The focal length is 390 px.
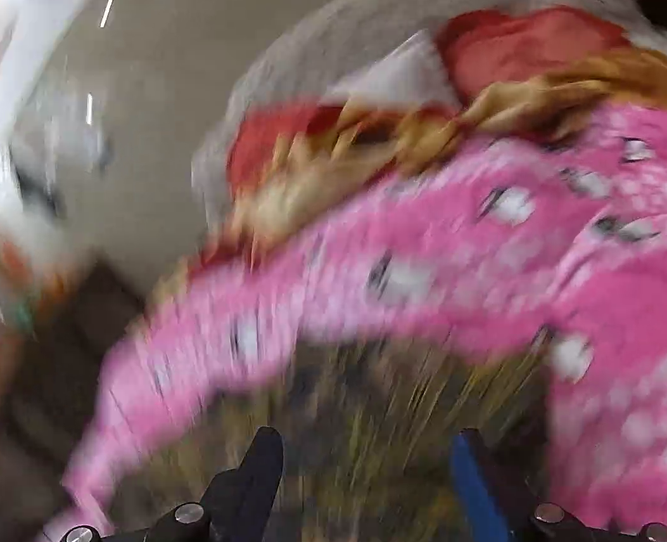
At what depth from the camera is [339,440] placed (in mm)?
241

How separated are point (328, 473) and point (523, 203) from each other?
0.244 meters

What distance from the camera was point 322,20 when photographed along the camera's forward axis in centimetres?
86.8

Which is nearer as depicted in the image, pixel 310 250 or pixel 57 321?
pixel 310 250

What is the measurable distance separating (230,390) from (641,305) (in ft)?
1.182

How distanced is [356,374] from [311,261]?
0.146 metres

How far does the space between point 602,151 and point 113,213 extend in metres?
1.879

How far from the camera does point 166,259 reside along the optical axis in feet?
5.710

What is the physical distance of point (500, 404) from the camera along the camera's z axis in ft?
0.611

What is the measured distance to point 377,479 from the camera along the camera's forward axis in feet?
0.666

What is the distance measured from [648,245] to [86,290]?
2.145 m

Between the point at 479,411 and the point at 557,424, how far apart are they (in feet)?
0.159

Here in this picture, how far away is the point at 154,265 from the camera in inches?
70.18

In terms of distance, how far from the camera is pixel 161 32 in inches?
44.97

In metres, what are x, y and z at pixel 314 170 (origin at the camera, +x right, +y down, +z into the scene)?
(-0.024, -0.123, 0.471)

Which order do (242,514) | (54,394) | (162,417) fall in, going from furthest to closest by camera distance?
(54,394), (162,417), (242,514)

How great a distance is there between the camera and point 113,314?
184.8 centimetres

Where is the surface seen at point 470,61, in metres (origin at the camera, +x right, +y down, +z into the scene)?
(0.282, -0.469, 0.731)

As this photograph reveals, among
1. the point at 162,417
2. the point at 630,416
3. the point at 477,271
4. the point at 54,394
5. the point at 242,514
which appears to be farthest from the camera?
the point at 54,394

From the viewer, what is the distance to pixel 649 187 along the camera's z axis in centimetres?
27.6

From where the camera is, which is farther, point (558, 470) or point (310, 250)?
point (310, 250)

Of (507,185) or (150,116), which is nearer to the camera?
(507,185)

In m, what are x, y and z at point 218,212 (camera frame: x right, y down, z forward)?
(-0.347, -0.186, 1.151)
